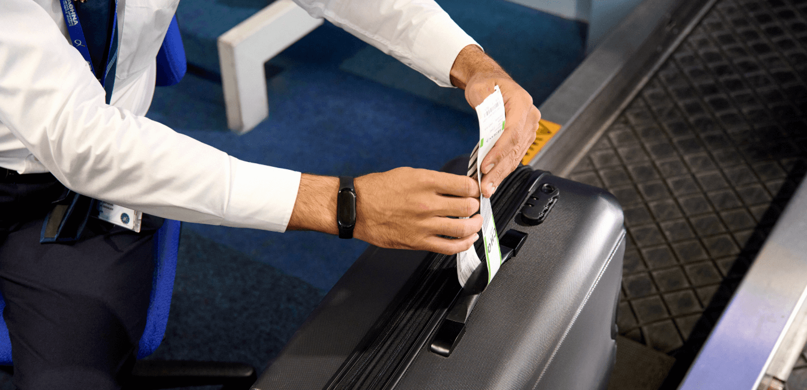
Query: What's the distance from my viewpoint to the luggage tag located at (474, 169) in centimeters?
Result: 89.4 centimetres
